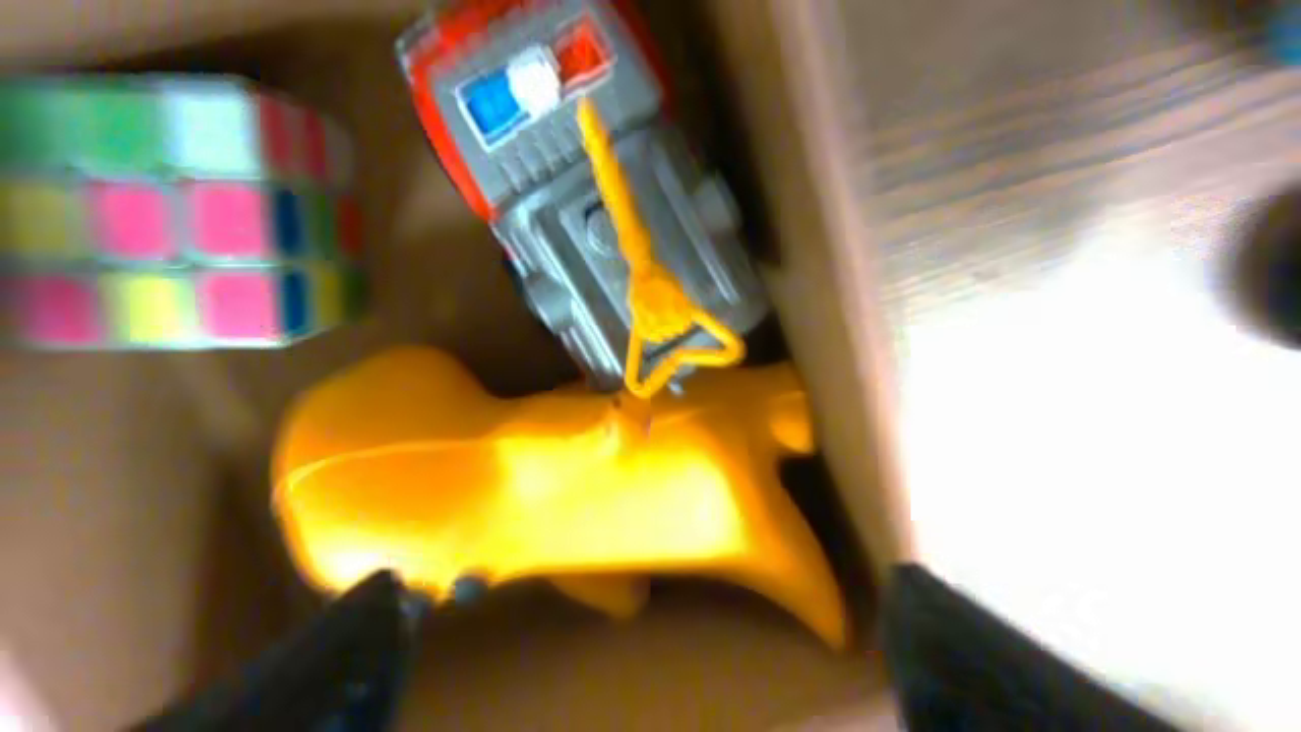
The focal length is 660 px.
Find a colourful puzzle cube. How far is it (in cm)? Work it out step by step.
Location: (173, 214)
Endpoints: (180, 76), (180, 348)
Size in the image = 348 - 76 = 272 px
Actual size ~ 5.9 cm
Distance from the camera = focal length * actual size / size in the image = 660 * 5.9 / 272 = 14.3 cm
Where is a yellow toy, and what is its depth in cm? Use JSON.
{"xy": [541, 499], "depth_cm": 15.7}
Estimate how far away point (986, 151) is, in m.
0.21
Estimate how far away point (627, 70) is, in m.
0.13
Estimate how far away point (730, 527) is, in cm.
15.8
